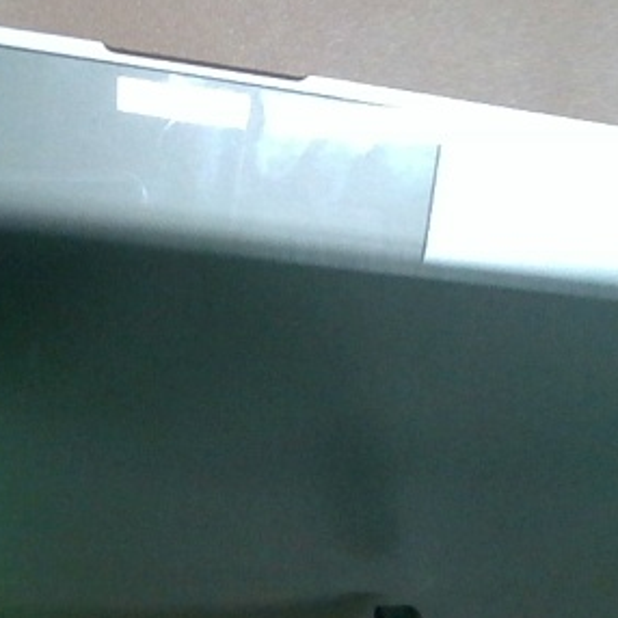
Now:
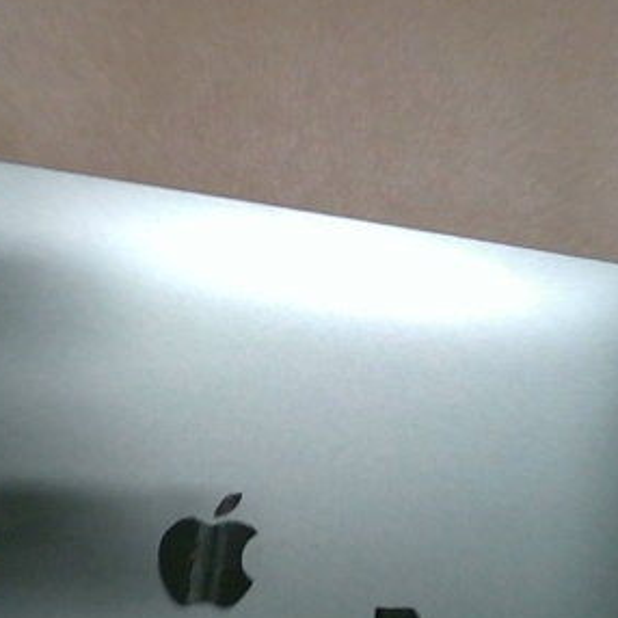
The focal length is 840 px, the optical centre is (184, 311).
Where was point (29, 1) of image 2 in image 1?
out of view
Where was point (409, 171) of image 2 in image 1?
[382, 28]
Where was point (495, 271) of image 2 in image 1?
[485, 139]
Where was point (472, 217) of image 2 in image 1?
[456, 80]
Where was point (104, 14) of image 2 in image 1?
out of view
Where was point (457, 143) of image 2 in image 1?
out of view
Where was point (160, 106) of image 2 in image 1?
out of view
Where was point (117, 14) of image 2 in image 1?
out of view
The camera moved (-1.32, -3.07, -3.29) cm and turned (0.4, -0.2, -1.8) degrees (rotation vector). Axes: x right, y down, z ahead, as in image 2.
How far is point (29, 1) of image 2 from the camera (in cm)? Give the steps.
Match in image 1: out of view, so can't triangulate
Depth ≈ 23.9 cm
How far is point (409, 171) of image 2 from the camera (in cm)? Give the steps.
Match in image 1: (382, 28)
Lens distortion: small
Corrected for the turn = (382, 28) rotated by (-0.4, 0.2, 1.8) degrees = (393, 41)
Shift in y = 41 - 171 = -130 px
Pixels from centre = 41 - 311 = -270 px
Depth = (focal length · move down - pixels from centre · move ahead) / shift = (840 · (-3.07) - (-270) · (-3.29)) / (-130) = (-2578.8 - 888.3) / (-130) = -3467.1 / (-130) = 26.7 cm
